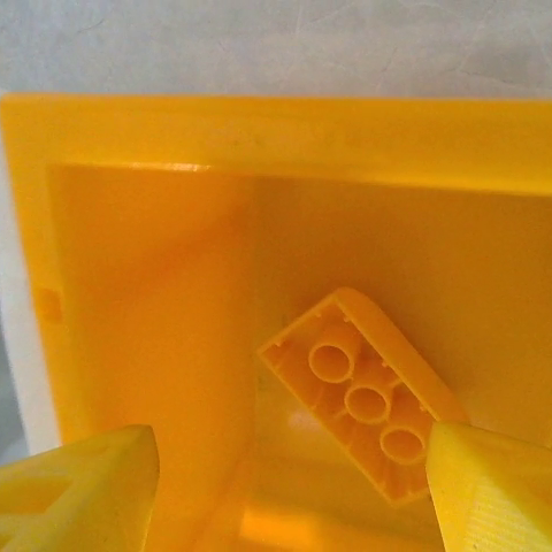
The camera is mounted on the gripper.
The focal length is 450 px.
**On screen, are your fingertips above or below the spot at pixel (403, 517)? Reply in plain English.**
The fingertips appear above the spot at pixel (403, 517) in the picture.

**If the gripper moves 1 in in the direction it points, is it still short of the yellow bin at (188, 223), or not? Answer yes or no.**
Yes.

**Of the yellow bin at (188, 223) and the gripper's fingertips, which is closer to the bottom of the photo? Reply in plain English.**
The gripper's fingertips are closer to the bottom edge than the yellow bin at (188, 223).

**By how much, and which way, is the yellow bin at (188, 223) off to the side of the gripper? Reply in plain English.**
Taken left-right from the claw, the yellow bin at (188, 223) is located 26 mm left.

